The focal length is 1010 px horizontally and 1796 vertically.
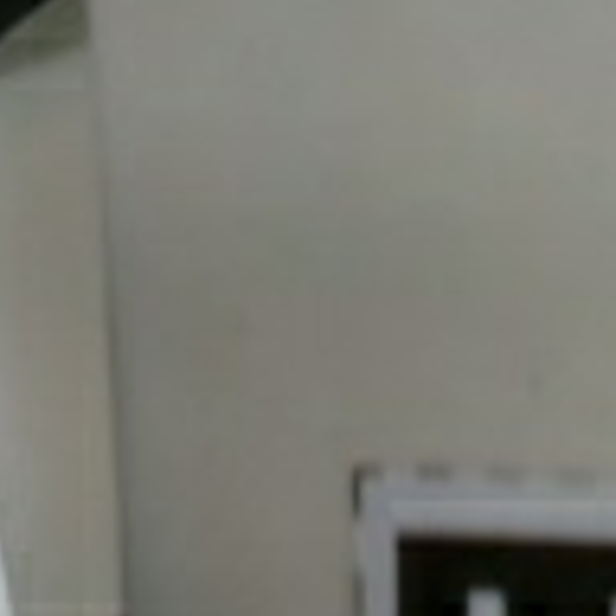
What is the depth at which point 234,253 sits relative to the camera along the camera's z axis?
0.072 m

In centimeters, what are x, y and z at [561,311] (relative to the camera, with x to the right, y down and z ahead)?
(1.7, 0.0, 6.9)

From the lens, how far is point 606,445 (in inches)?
2.74

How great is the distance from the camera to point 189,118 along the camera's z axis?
7.1cm

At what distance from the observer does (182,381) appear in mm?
75

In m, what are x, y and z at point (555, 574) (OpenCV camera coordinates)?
(0.018, 0.011, 0.071)

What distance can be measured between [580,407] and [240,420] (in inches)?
0.95

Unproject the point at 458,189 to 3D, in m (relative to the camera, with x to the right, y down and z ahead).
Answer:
(0.010, -0.005, 0.069)

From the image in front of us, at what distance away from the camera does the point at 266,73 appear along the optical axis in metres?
0.070

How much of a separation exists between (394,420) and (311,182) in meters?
0.011

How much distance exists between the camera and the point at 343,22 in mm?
68

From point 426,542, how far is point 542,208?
16mm

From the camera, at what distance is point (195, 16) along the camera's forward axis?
7.0 centimetres

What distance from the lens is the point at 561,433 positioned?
70 mm

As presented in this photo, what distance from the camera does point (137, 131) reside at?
0.236 ft
